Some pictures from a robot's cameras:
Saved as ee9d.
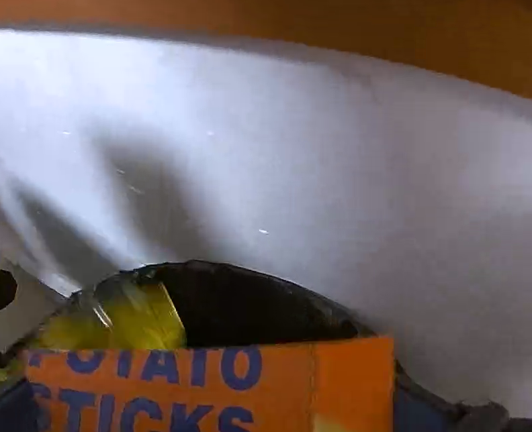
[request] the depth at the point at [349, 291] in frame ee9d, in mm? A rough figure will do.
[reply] About 304 millimeters.
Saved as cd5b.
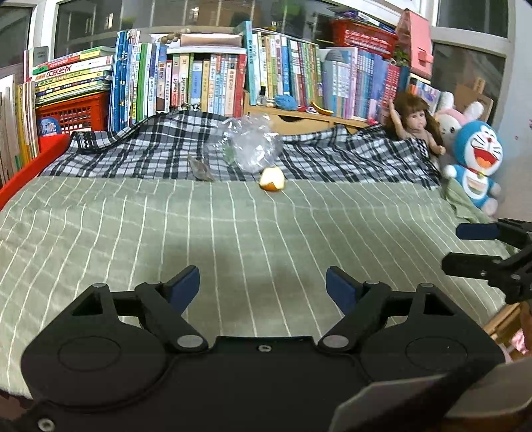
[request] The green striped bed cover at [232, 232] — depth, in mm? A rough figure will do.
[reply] About 311 millimeters.
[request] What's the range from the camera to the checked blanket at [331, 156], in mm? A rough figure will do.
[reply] About 594 millimeters.
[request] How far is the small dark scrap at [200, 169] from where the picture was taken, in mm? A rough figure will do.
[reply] About 429 millimeters.
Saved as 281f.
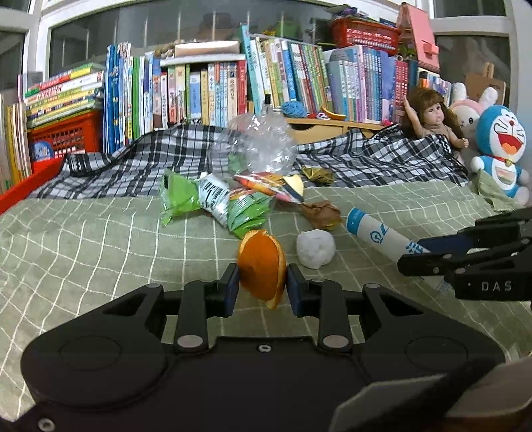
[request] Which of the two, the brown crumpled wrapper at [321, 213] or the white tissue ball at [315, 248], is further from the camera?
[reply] The brown crumpled wrapper.
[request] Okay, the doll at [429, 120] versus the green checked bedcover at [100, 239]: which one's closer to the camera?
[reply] The green checked bedcover.
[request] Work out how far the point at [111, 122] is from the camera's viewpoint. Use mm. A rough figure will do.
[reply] About 470 millimeters.
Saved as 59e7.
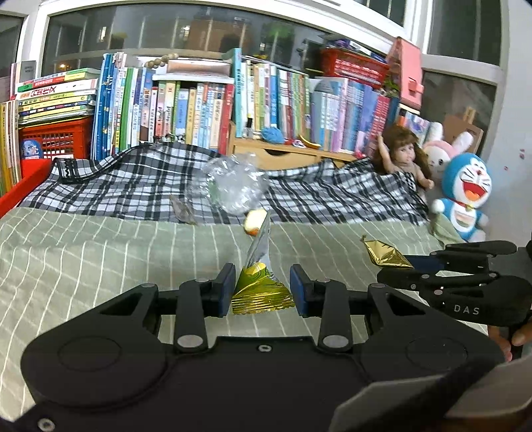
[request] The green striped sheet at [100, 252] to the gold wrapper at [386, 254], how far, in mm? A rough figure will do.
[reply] About 326 millimeters.
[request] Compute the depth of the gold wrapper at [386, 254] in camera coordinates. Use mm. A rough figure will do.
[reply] About 206 millimeters.
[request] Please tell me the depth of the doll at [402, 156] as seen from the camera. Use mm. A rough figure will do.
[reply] About 622 millimeters.
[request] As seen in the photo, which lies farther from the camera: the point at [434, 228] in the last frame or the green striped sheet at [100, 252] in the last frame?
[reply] The point at [434, 228] in the last frame.
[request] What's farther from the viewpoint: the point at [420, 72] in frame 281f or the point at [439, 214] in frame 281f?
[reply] The point at [420, 72] in frame 281f.
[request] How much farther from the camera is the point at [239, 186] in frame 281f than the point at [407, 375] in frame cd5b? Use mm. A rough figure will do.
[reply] 222 millimeters.
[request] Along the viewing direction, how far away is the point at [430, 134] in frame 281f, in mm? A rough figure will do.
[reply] About 533 millimeters.
